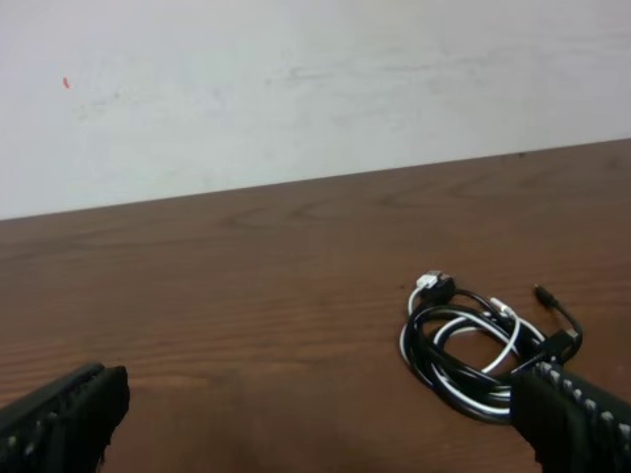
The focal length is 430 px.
<question>How far from the camera would you say the pale wall seen at <292, 79> is, in cm? Answer in JSON.</question>
<answer>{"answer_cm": 55.8}</answer>
<question>In terms of distance from the camera, does the surface at <450, 367> exceed the surface at <341, 95>? Answer in JSON.</question>
<answer>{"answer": false}</answer>
<question>For the surface at <208, 350> and the surface at <363, 434>, how much farther from the camera is the first, in cm? Answer in JSON.</question>
<answer>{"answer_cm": 7.5}</answer>
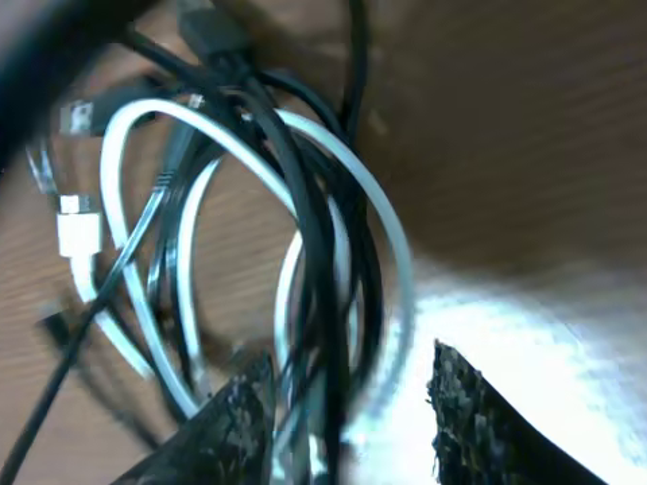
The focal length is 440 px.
<question>How far from the camera would you say the surface at <65, 248> is, in cm? Answer in JSON.</question>
<answer>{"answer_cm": 17.1}</answer>
